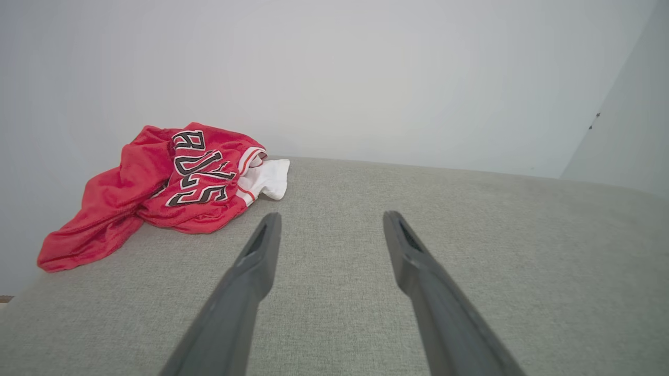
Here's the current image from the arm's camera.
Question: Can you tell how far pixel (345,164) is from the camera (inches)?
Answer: 18.7 inches.

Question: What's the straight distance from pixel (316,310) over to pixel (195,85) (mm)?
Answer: 561 millimetres.

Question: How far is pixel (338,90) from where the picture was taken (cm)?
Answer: 59.3 centimetres.

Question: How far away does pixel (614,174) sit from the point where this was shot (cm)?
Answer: 77.6 centimetres.

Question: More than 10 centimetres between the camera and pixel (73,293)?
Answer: Yes.

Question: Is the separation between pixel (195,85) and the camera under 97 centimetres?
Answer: Yes.

